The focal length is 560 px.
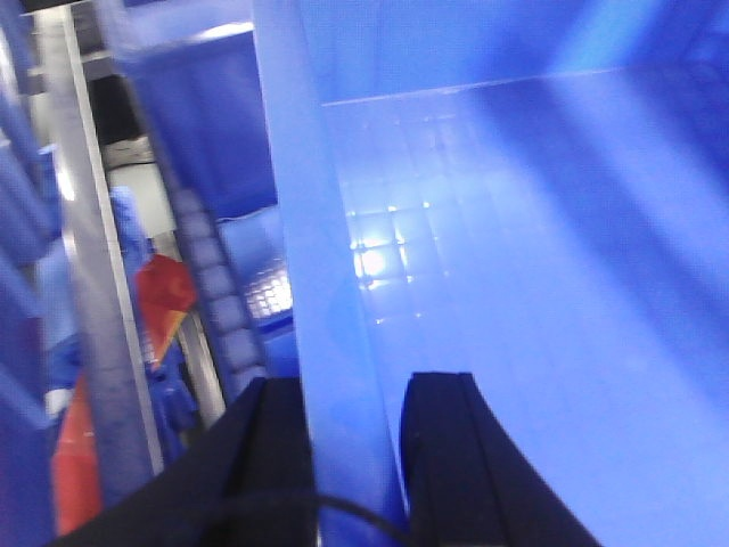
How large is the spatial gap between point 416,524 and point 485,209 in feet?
0.88

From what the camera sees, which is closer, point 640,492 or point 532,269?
point 640,492

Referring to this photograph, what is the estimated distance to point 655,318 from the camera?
0.30 metres

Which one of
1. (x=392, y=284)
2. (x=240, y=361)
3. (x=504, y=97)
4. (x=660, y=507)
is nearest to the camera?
(x=660, y=507)

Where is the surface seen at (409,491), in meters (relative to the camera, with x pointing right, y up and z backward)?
(0.008, -0.035, -0.082)

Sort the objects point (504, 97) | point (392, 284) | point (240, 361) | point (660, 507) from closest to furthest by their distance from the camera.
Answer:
point (660, 507) < point (392, 284) < point (504, 97) < point (240, 361)

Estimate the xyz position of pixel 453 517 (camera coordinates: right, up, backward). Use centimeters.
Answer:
(1.3, -3.4, -7.1)

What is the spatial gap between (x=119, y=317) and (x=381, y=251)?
233mm

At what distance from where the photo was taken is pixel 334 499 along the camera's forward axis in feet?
0.34

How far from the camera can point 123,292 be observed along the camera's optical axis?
44.8cm

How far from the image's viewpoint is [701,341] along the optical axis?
291 mm

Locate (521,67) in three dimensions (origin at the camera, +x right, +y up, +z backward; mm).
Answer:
(112, 120, -374)

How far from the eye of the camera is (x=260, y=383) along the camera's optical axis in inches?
4.48

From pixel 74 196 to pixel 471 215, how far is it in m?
0.36

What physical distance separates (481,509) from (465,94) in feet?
1.10

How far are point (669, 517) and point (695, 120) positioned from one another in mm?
250

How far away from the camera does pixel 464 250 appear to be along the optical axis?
1.024ft

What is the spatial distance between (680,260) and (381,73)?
20.5cm

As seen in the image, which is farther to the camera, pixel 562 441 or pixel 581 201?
pixel 581 201

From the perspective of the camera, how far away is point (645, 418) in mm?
267

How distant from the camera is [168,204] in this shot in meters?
0.51

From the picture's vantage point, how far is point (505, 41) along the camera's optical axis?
1.162 feet

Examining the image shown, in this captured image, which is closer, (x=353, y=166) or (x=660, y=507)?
(x=660, y=507)
